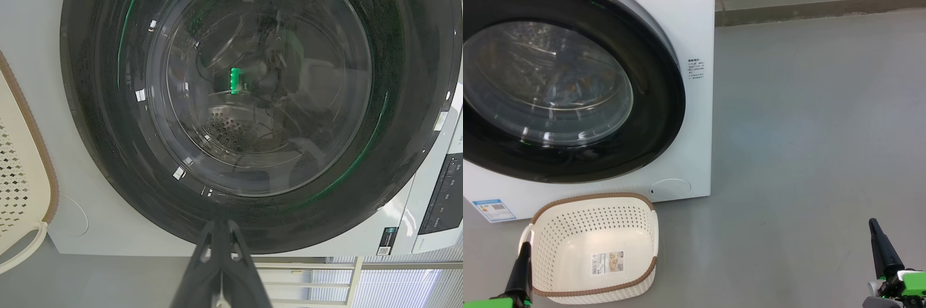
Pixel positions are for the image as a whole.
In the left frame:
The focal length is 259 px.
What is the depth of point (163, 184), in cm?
36.7
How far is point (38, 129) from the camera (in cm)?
36.6
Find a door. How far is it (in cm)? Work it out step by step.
Location: (396, 157)
Edge pixels: (77, 127), (434, 127)
Size in the image = 434 − 77 = 357 px
True size ≈ 42.6 cm
Depth = focal length × true size ÷ size in the image = 259 × 42.6 ÷ 357 = 30.9 cm
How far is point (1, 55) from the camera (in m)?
0.311
